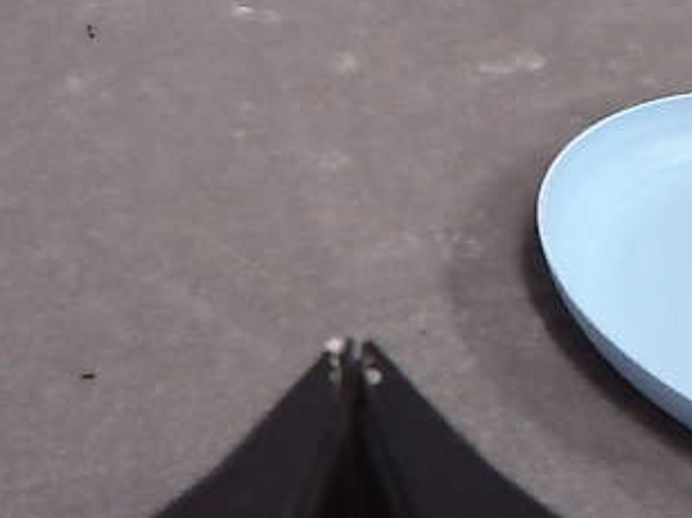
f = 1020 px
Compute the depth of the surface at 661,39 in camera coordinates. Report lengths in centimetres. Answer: 49.6 centimetres
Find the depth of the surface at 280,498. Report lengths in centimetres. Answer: 9.2 centimetres
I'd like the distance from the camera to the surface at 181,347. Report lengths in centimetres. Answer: 31.4 centimetres
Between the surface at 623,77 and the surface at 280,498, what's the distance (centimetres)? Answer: 40.6 centimetres
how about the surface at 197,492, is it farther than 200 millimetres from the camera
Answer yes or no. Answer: No
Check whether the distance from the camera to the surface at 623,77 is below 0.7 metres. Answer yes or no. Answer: Yes
